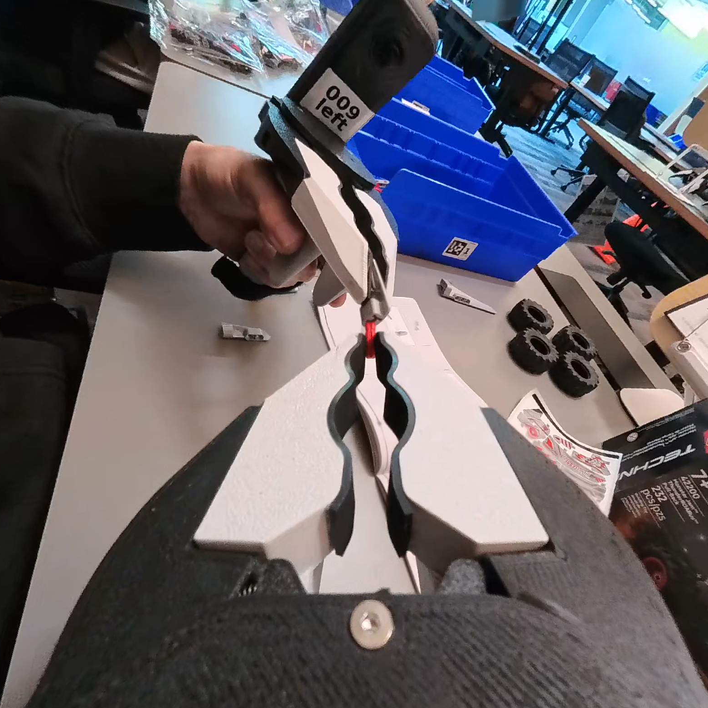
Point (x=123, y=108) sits 1.097m from the camera.
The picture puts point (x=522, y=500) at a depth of 0.068m.
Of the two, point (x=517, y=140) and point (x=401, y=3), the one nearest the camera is point (x=401, y=3).
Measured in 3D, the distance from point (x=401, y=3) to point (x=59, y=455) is 0.317m.
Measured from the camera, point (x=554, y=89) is 3.027m away.
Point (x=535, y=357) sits 0.411m from the camera.
